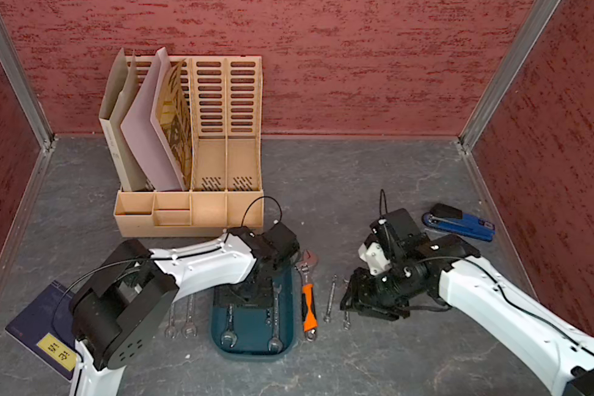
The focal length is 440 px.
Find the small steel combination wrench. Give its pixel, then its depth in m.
(327, 318), 0.906 m
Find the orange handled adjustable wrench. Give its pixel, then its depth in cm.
(311, 320), 89.5 cm
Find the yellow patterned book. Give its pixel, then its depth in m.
(172, 77), 0.987 m
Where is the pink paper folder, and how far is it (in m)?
(139, 127), 0.909 m
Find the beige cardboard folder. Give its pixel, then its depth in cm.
(113, 110), 85.2 cm
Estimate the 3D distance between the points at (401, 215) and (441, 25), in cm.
55.6
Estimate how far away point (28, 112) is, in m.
1.175
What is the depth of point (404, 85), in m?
1.138
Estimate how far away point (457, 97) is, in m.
1.171
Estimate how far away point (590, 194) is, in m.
0.848
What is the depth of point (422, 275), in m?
0.602
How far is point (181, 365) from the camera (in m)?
0.848
